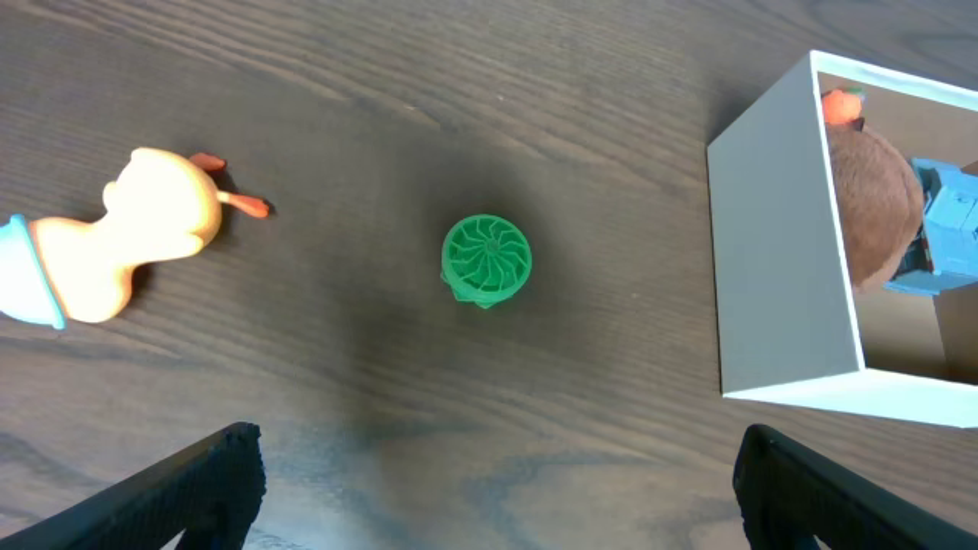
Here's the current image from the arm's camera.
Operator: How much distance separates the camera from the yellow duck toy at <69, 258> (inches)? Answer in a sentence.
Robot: The depth is 8.8 inches.
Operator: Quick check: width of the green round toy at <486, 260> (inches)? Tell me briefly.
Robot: 2.0 inches
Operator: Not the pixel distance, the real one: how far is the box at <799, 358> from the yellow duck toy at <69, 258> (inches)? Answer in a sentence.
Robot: My estimate is 14.0 inches.
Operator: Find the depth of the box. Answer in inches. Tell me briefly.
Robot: 9.9 inches or so.
